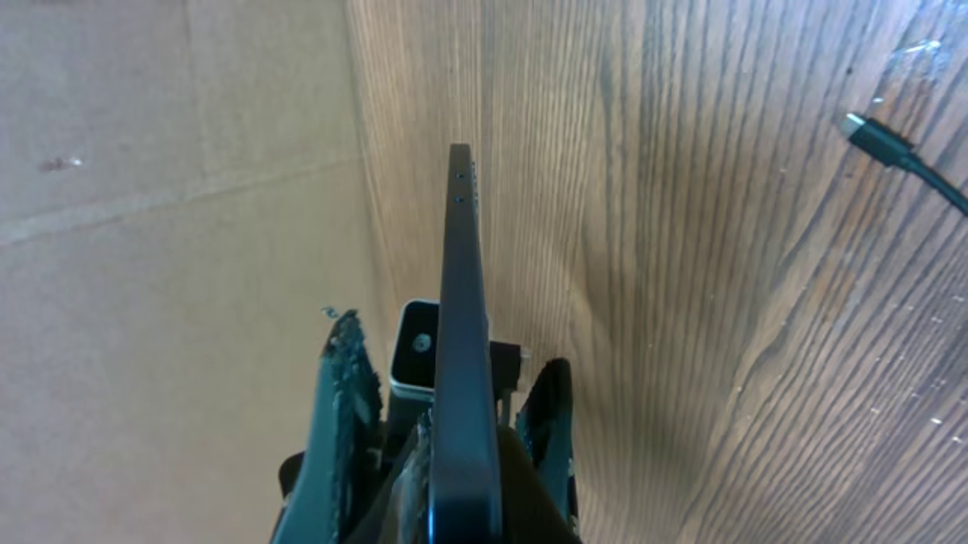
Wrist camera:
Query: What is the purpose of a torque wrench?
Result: Tightening fasteners to a set torque
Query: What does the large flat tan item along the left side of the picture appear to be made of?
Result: Cardboard
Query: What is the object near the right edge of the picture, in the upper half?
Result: It is the end of a dark cable with a metal-tipped connector.
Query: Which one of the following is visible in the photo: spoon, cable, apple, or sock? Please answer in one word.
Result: Cable
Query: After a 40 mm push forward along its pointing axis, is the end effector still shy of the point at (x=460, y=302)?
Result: no
